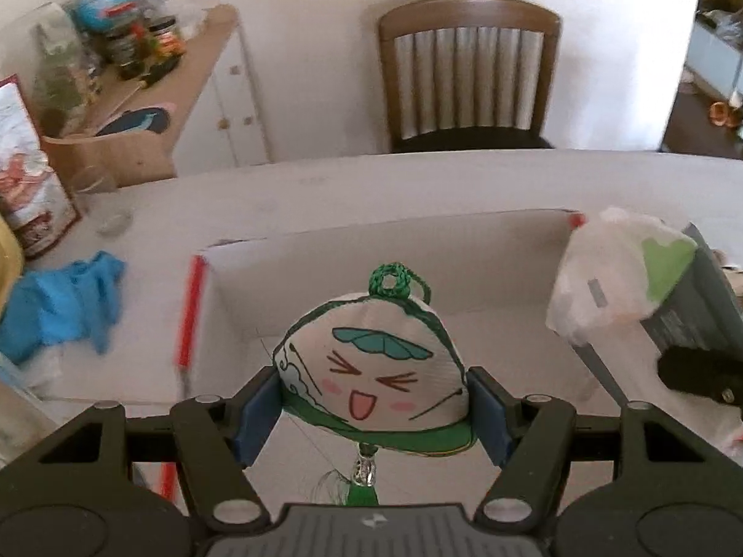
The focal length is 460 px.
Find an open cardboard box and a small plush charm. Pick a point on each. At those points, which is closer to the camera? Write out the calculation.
Open cardboard box: pixel (377, 249), depth: about 32.8 cm
Small plush charm: pixel (371, 367), depth: about 12.9 cm
Compare the depths: 12.9 < 32.8
Answer: small plush charm
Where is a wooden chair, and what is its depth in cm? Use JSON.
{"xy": [466, 72], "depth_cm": 106.3}
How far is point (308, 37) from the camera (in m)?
1.024
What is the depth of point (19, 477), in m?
0.053
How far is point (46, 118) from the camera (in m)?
0.566
